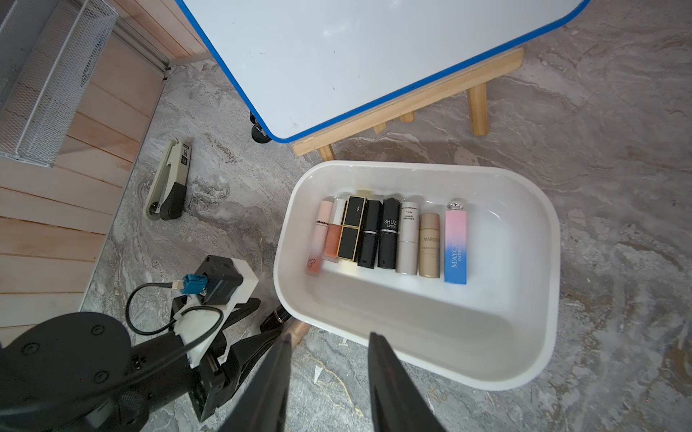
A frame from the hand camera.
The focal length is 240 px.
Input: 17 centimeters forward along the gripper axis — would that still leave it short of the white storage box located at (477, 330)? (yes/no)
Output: no
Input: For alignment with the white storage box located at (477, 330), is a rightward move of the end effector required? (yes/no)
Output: yes
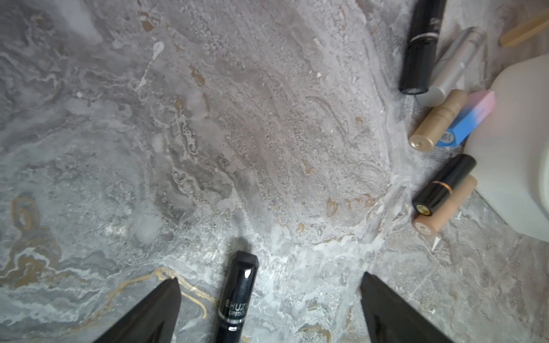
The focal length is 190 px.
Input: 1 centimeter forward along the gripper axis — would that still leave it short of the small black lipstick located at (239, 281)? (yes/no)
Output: yes
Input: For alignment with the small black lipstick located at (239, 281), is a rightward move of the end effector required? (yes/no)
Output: no
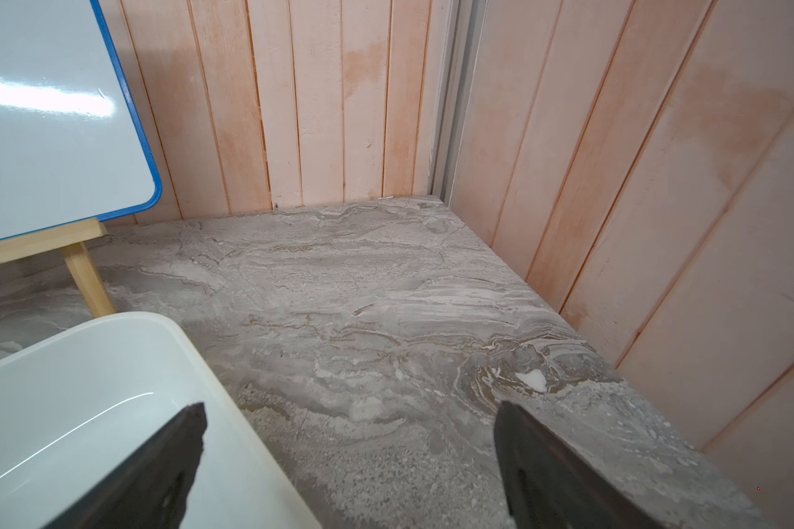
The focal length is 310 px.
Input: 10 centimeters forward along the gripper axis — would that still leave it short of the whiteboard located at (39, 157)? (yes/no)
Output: yes
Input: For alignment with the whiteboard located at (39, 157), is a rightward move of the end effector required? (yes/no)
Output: no
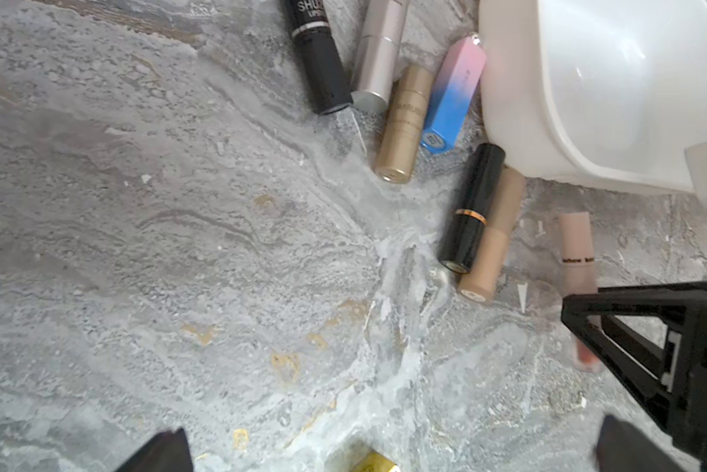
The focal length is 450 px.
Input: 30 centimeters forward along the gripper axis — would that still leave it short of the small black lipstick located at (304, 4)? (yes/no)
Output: no
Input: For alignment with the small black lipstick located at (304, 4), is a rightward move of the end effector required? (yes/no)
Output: no
